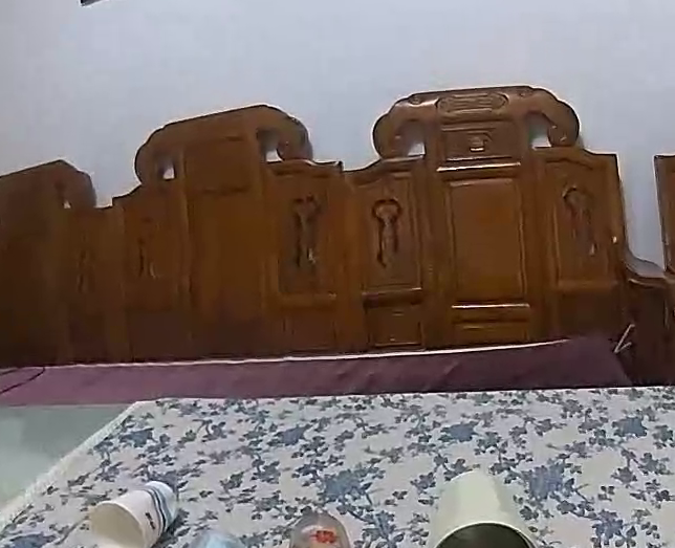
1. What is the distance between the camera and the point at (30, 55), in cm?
192.6 cm.
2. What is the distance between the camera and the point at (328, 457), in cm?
78.8 cm.
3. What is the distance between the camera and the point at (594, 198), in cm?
152.1 cm.
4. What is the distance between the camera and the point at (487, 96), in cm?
158.7 cm.
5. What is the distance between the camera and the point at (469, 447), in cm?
76.8 cm.
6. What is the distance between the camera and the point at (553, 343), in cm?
148.7 cm.
